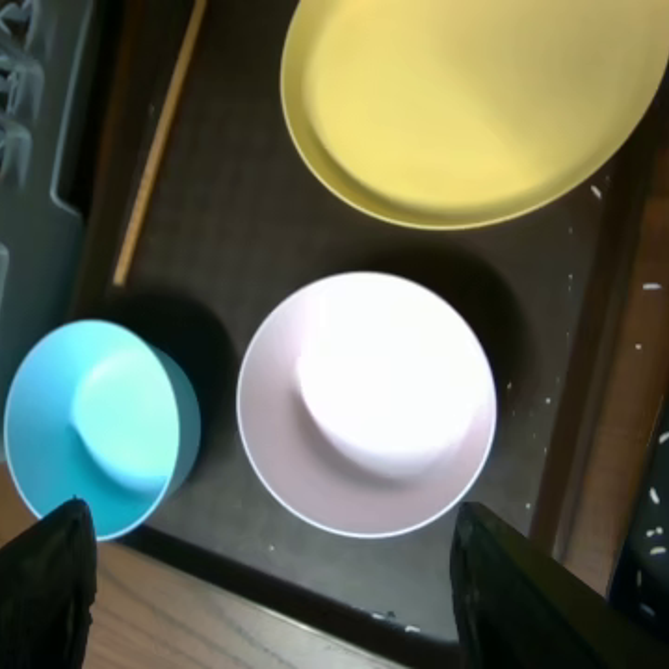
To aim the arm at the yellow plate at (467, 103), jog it 102mm to the right and 50mm up.
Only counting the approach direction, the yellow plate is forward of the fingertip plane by 260mm.
